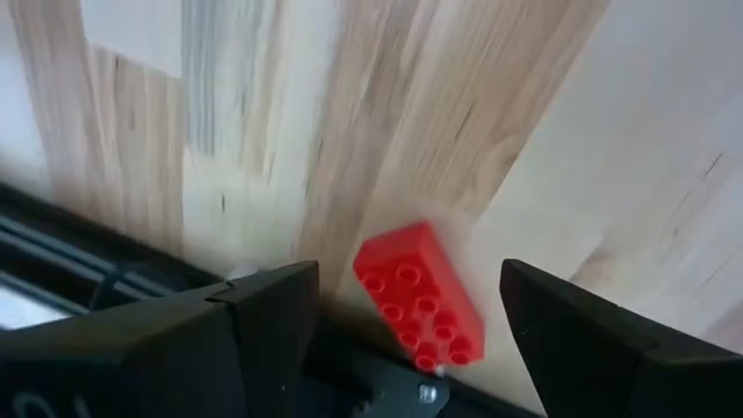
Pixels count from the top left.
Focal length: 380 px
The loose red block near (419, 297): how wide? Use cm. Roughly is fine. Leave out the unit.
4
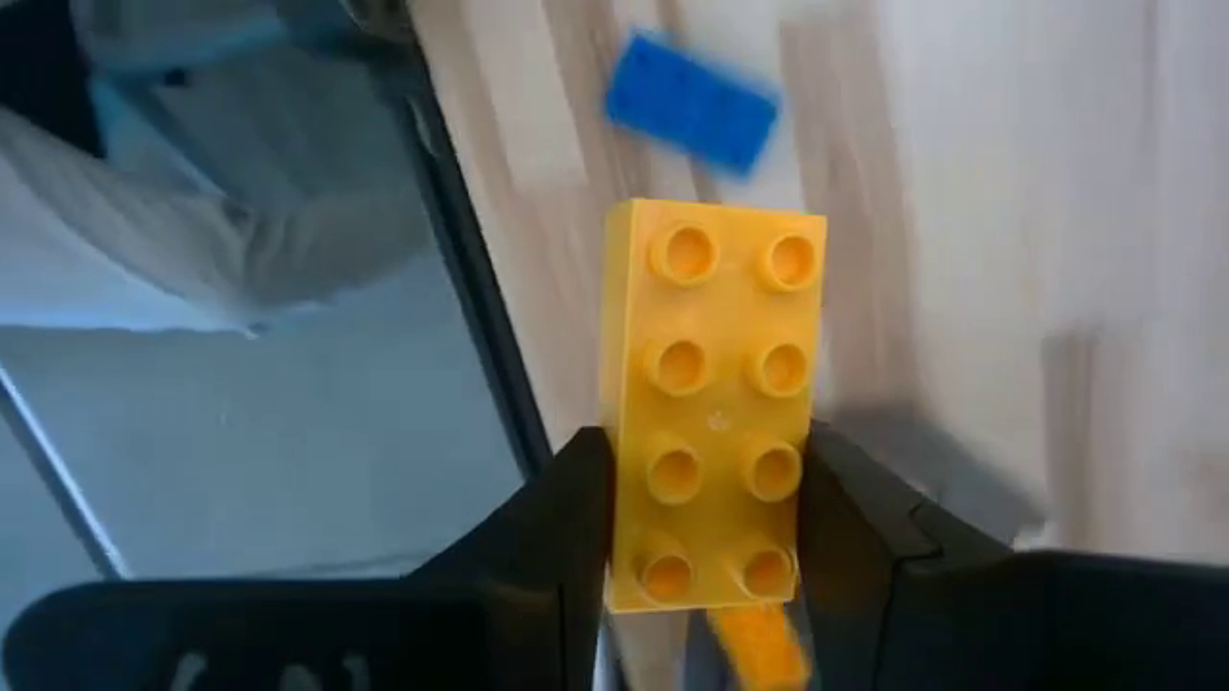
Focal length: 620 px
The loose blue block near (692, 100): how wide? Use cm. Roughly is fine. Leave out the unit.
3
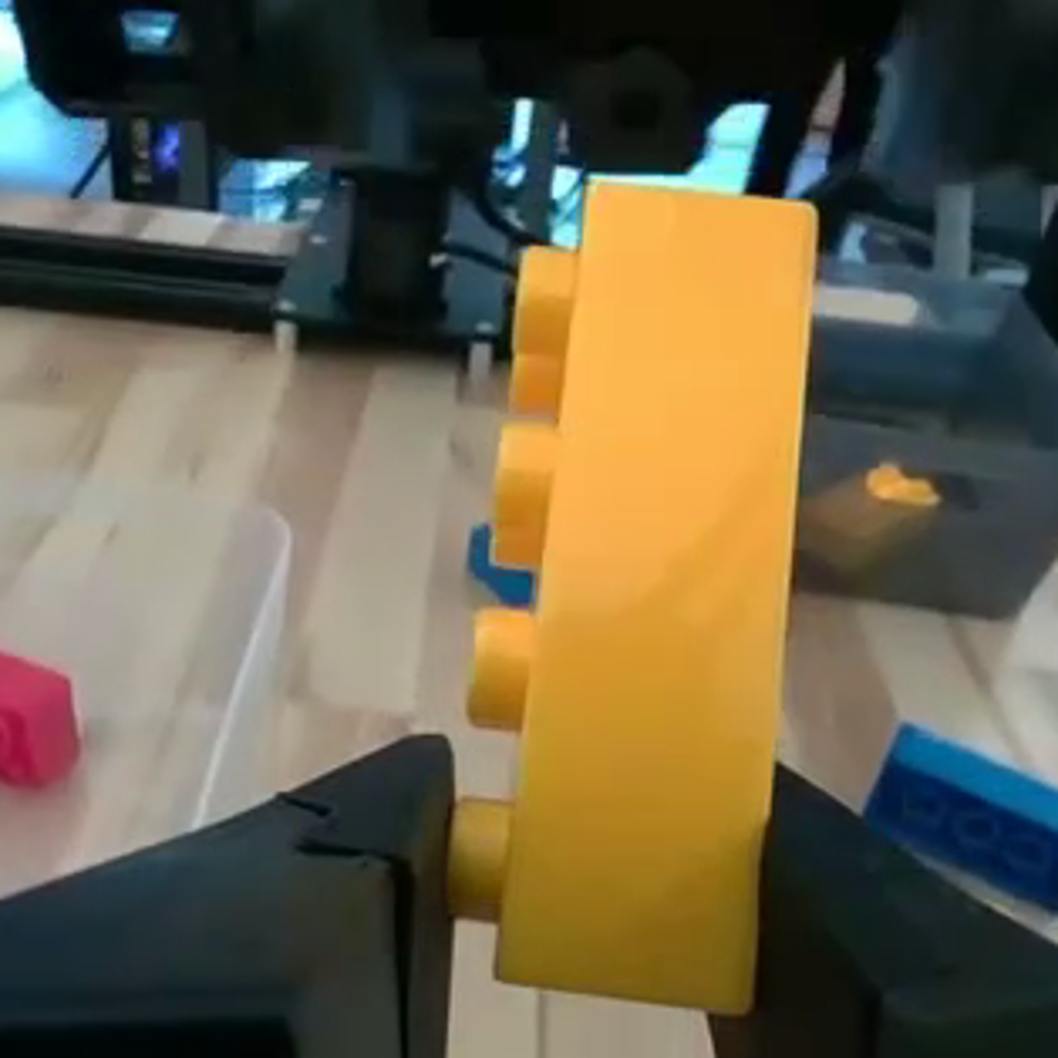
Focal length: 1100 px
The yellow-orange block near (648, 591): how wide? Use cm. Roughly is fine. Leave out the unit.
2
